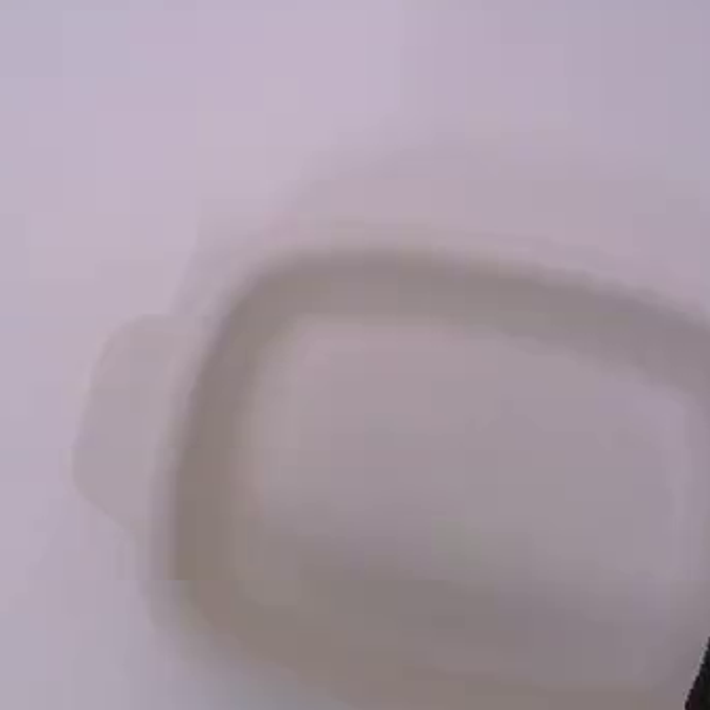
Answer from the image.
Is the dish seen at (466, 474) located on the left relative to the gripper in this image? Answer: no
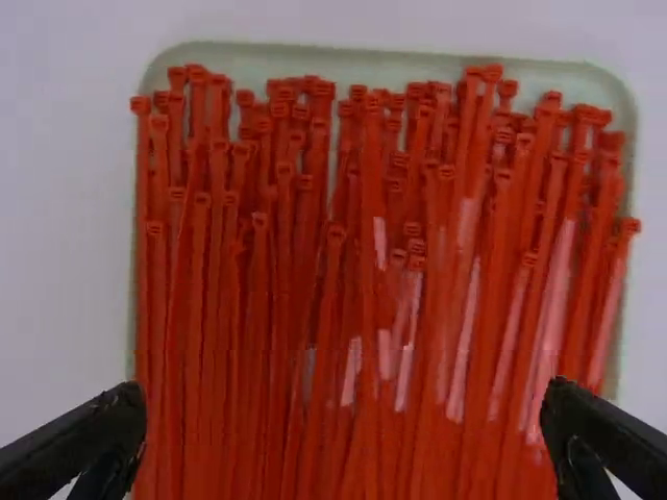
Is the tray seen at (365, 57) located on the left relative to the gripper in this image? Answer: no
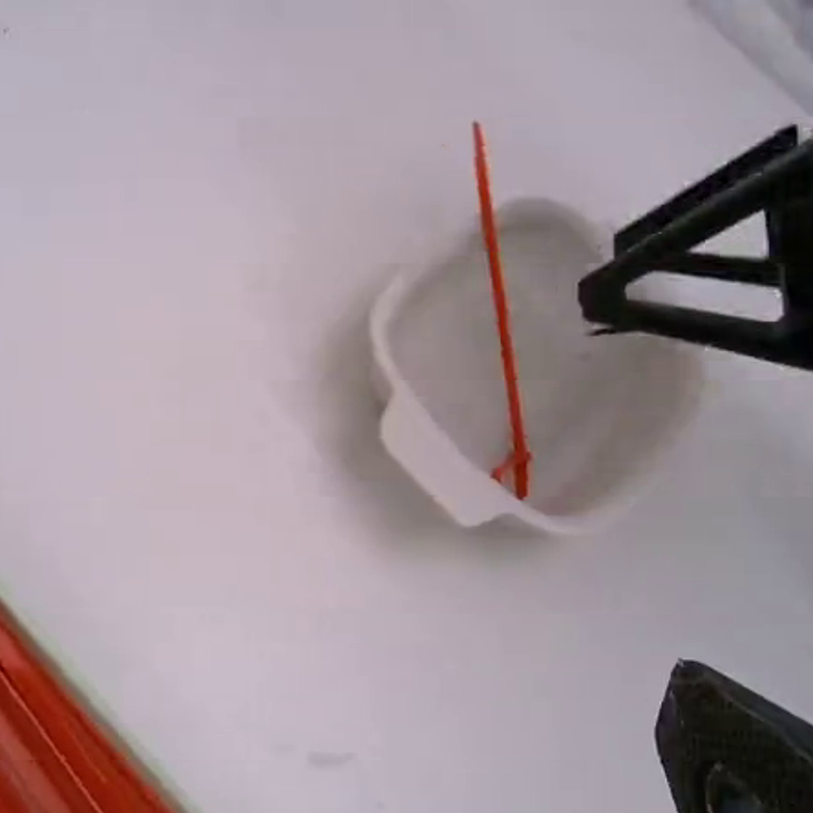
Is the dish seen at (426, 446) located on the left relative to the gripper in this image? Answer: no
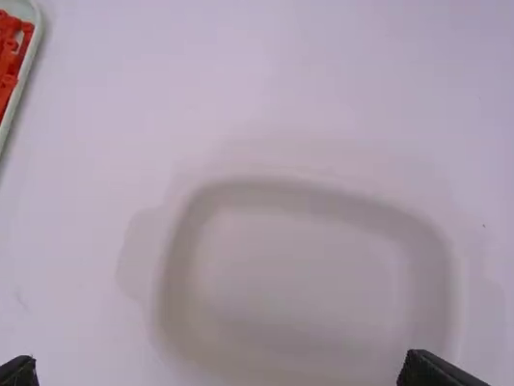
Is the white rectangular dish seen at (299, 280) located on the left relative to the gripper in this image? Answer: no
